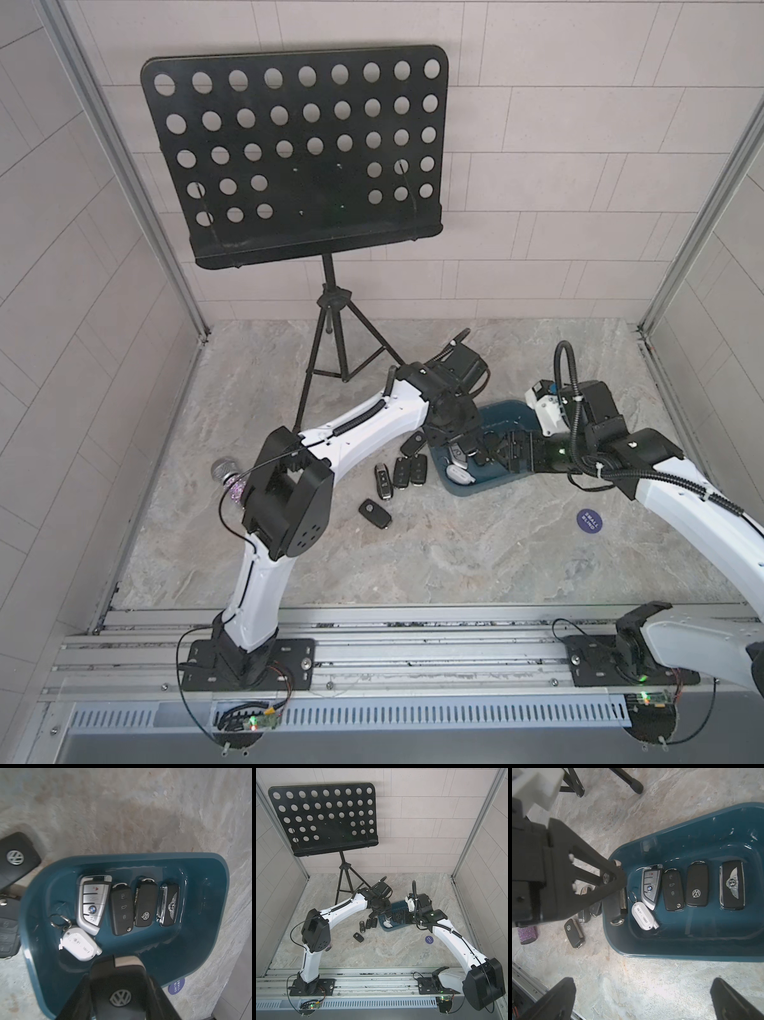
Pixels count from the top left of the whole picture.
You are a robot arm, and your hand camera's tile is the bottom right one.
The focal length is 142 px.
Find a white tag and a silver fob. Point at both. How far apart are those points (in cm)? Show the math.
White tag: at (643, 916), depth ≈ 26.1 cm
Silver fob: at (650, 886), depth ≈ 25.9 cm
Offset across the image ≈ 5.2 cm
Depth offset = 26.1 - 25.9 = 0.2 cm
Distance = √(offset across the image² + depth offset²) = √(5.2² + 0.2²) = 5.2 cm
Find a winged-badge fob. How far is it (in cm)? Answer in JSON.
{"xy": [732, 884], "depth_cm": 19.8}
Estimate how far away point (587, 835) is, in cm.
37.9
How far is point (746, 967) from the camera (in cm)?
19.9
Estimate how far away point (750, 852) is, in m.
0.209
